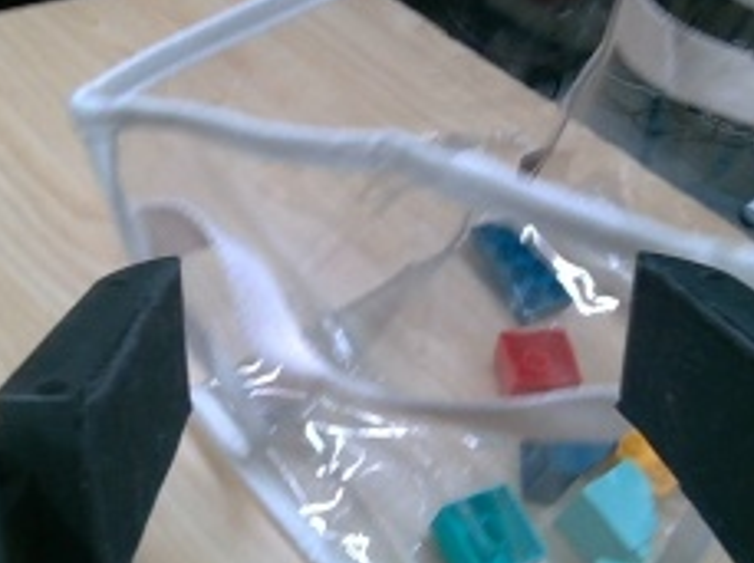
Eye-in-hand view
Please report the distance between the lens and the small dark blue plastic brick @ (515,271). Around 15.6 in.
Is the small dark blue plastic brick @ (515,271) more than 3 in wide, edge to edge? No.
